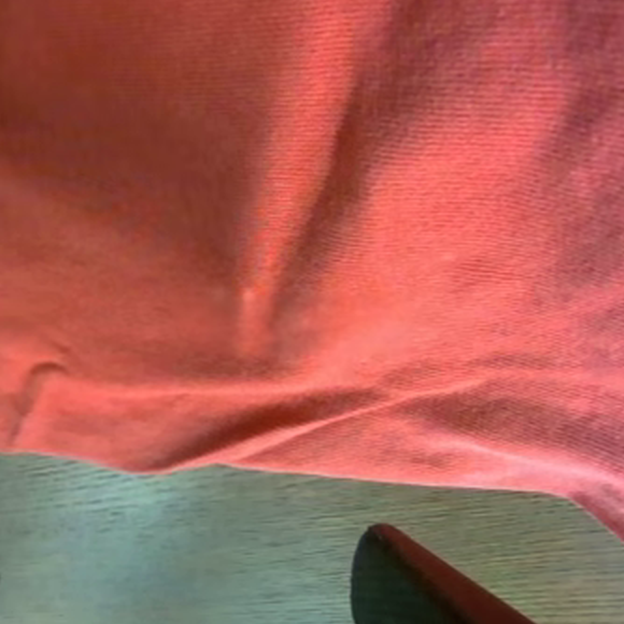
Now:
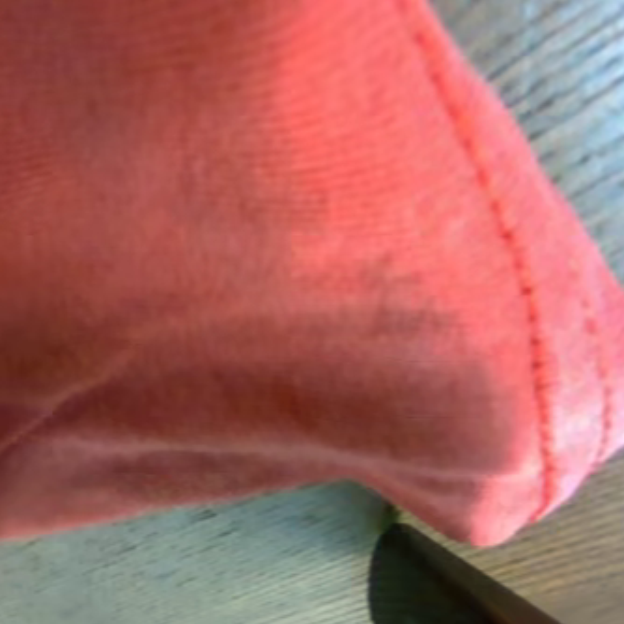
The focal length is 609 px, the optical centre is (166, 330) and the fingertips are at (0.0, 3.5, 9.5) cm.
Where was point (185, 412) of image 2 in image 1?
[503, 425]
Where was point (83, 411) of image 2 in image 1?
[422, 407]
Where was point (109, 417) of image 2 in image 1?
[440, 416]
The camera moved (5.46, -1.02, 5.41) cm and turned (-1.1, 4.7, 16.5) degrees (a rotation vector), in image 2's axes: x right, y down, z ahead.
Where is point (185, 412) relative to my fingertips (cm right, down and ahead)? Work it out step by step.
Same point in image 1: (503, 425)
Lens distortion: small
Corrected for the turn = (503, 425) rotated by (1.1, -4.7, -16.5) degrees = (451, 321)
Disparity in x = 451 - 185 = 266 px
Pixels from centre = 451 - 166 = 285 px
Depth = (focal length * move right - pixels from centre * move ahead) / disparity = (609 * 5.46 - 285 * 5.41) / 266 = (3325.14 - 1541.85) / 266 = 1783.29 / 266 = 6.7 cm
Right of the camera = (x - centre x) * depth / focal length = (185 - 166) * 6.7 / 609 = 0.2 cm
Down from the camera = (y - centre y) * depth / focal length = (412 - 330) * 6.7 / 609 = 0.9 cm
Offset = (right, down, depth) - fingertips = (0.2, 0.9, 6.7) - (0.0, 3.5, 9.5) = (0.2, -2.6, -2.8) cm
Between the fingers? no
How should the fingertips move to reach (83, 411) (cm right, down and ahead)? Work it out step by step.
Same point in image 1: (422, 407)
Lens distortion: small
Corrected for the turn = (422, 407) rotated by (1.1, -4.7, -16.5) degrees = (375, 327)
Disparity in x = 375 - 83 = 292 px
Pixels from centre = 375 - 166 = 209 px
Depth = (focal length * move right - pixels from centre * move ahead) / disparity = (609 * 5.46 - 209 * 5.41) / 292 = (3325.14 - 1130.69) / 292 = 2194.45 / 292 = 7.5 cm
Right of the camera = (x - centre x) * depth / focal length = (83 - 166) * 7.5 / 609 = -1.0 cm
Down from the camera = (y - centre y) * depth / focal length = (411 - 330) * 7.5 / 609 = 1.0 cm
Offset = (right, down, depth) - fingertips = (-1.0, 1.0, 7.5) - (0.0, 3.5, 9.5) = (-1.0, -2.5, -2.0) cm
Between the fingers? no
